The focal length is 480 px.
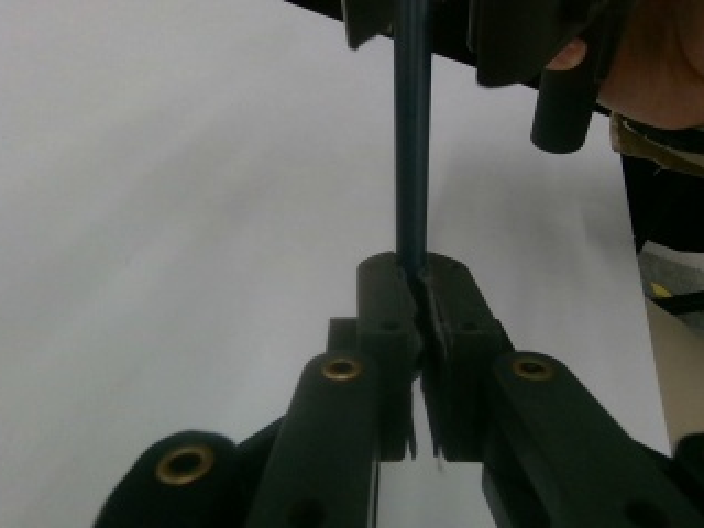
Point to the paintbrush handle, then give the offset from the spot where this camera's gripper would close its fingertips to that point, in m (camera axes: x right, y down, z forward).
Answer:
[410,133], offset (-0.001, -0.034, -0.018)

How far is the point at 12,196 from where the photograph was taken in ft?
0.727

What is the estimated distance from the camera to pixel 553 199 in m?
0.331

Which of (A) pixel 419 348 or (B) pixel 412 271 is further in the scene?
(B) pixel 412 271

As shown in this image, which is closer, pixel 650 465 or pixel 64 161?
pixel 650 465

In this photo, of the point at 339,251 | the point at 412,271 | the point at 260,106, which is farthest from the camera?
the point at 260,106

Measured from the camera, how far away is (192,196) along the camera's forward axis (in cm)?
25.0

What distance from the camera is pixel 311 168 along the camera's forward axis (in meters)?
0.292

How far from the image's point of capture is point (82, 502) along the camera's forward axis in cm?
14.2

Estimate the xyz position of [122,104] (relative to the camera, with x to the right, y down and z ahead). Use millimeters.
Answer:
(-142, -98, 296)

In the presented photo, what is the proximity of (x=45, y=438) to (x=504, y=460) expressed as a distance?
0.481 feet

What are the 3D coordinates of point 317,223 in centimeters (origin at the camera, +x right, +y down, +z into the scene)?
(-1.8, -2.2, 25.7)

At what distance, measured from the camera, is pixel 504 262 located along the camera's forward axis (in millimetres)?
269

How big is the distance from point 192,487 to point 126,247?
0.606 ft

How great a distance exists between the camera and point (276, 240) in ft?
0.786

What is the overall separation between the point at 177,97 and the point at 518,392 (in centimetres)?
31.0

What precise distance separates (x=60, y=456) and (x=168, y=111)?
219 mm

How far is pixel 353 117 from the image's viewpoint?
348 millimetres
